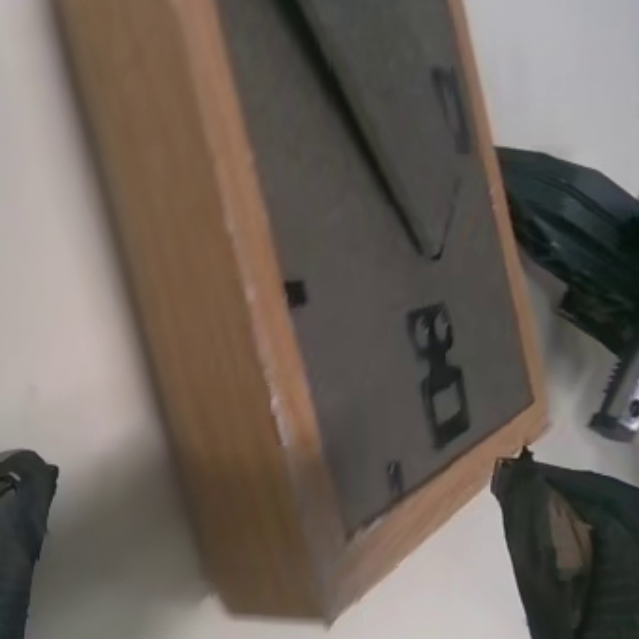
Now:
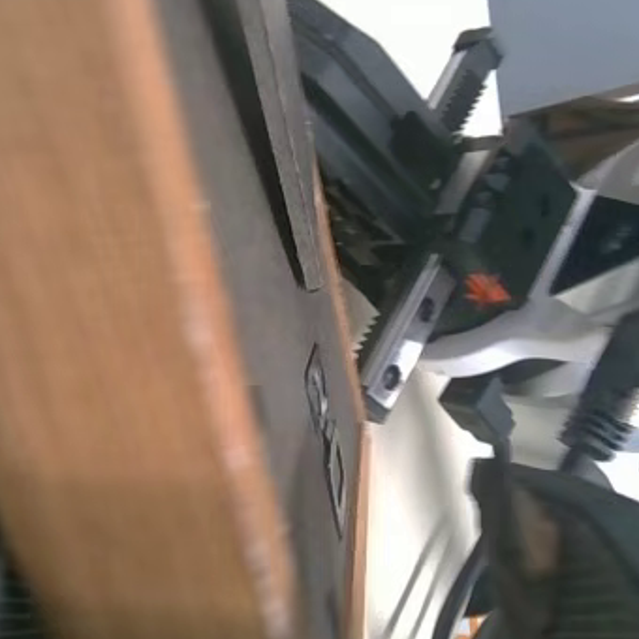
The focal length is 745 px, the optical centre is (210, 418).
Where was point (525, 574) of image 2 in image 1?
on the gripper
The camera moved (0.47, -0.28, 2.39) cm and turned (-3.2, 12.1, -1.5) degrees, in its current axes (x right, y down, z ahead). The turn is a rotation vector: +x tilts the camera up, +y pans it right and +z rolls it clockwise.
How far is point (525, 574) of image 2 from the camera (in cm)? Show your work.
Match in image 1: it moves with the camera, so can't triangulate
Estimated depth ~ 8.4 cm
